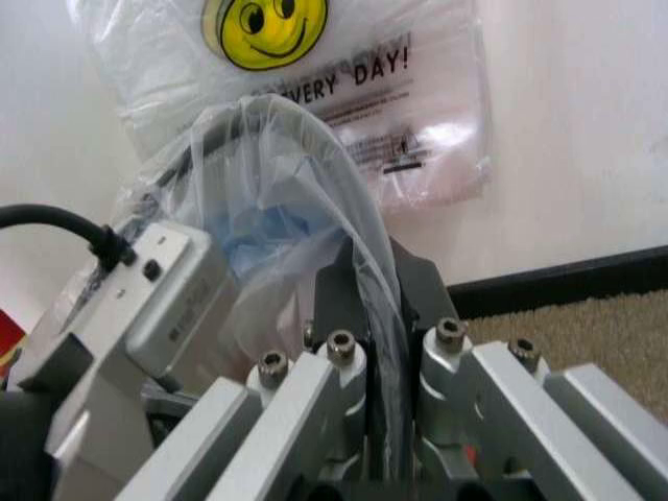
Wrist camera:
Prompt: Of the point at (506, 445) and the point at (205, 144), which lies nearer to the camera?
Response: point at (506, 445)

Prompt: Camera distance of the point at (366, 259), in cm?
Response: 10.2

Prompt: Camera distance of the point at (20, 238), in cm?
Response: 57.6

